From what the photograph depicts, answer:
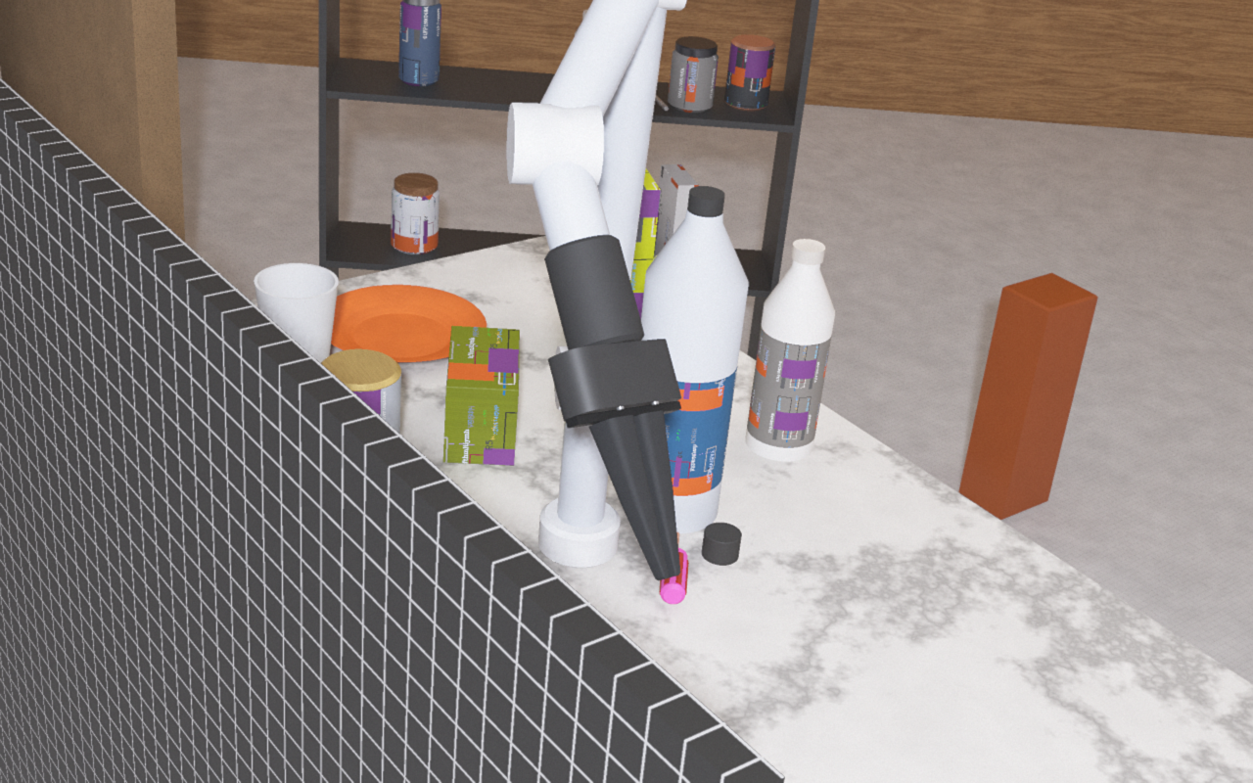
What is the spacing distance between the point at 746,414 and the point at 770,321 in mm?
160

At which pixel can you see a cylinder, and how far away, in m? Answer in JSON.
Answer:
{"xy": [721, 543], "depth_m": 1.475}

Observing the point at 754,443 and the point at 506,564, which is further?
the point at 754,443

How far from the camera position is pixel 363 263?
9.514ft

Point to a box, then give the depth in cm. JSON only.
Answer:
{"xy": [482, 395], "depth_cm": 156.2}

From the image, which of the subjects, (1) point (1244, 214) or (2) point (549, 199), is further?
(1) point (1244, 214)

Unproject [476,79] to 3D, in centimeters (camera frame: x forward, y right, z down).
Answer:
(285.9, -25.2, -52.4)

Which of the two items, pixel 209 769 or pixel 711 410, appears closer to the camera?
pixel 209 769

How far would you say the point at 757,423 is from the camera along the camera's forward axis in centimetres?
164.7

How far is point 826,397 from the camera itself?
328.2 centimetres

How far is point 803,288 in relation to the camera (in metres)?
1.577

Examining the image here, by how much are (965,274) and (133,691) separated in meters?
2.884

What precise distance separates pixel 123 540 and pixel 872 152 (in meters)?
3.536

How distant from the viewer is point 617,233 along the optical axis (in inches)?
51.12

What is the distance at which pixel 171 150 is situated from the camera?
2976mm

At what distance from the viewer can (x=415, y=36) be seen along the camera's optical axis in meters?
2.759

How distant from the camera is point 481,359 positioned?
1607 millimetres

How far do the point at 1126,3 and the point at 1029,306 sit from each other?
2.203m

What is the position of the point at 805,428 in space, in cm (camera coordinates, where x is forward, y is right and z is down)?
(164.0, 17.2, 3.5)
